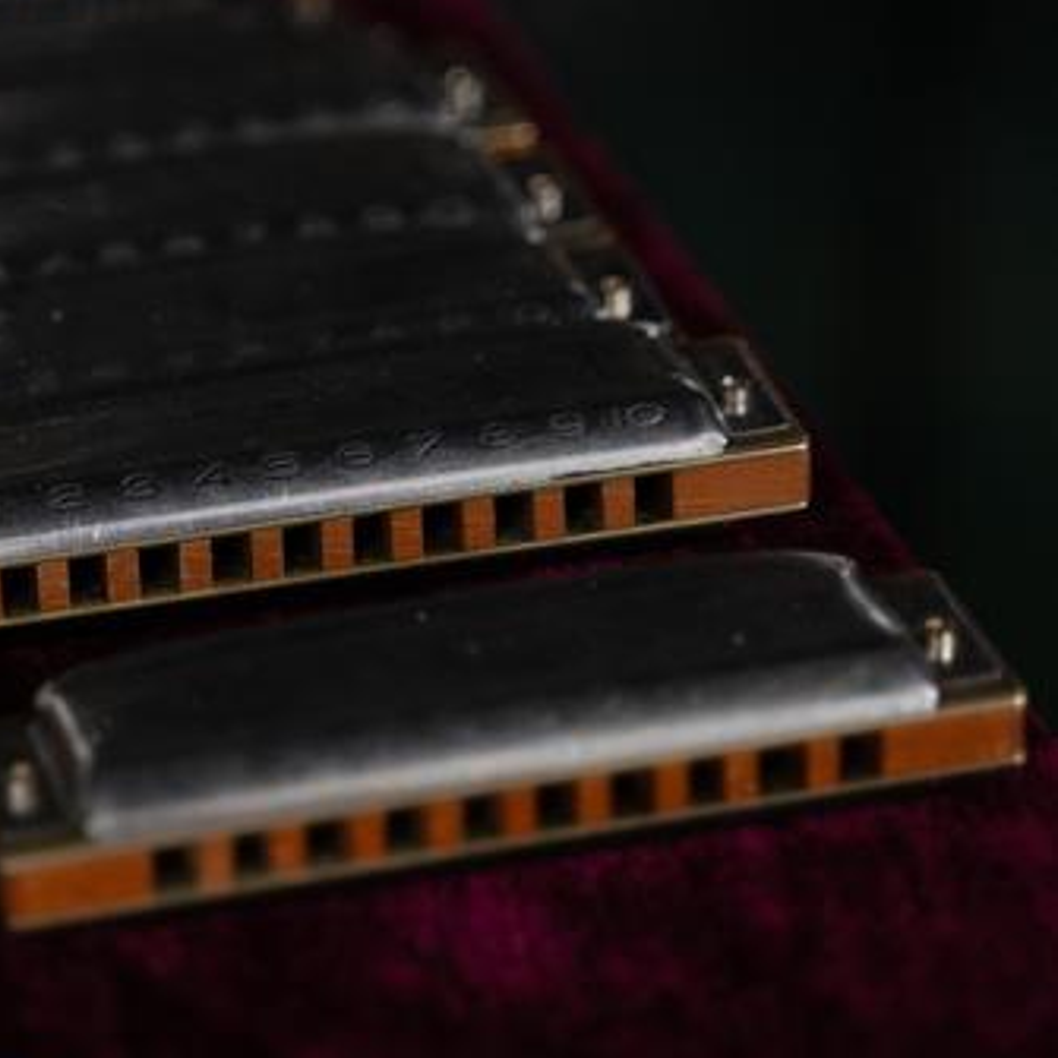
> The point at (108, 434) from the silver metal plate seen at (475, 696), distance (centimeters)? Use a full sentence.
The direct distance between the point at (108, 434) and the silver metal plate seen at (475, 696) works out to 6.5cm.
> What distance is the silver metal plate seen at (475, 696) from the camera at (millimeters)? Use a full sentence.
The silver metal plate seen at (475, 696) has a depth from the camera of 512mm.
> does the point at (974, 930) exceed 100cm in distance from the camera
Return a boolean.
false
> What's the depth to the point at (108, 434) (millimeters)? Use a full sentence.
The point at (108, 434) is at a depth of 561mm.
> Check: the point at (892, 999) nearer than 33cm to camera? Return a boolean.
false
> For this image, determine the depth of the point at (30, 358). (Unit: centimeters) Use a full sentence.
The point at (30, 358) appears at a camera distance of 57.9cm.
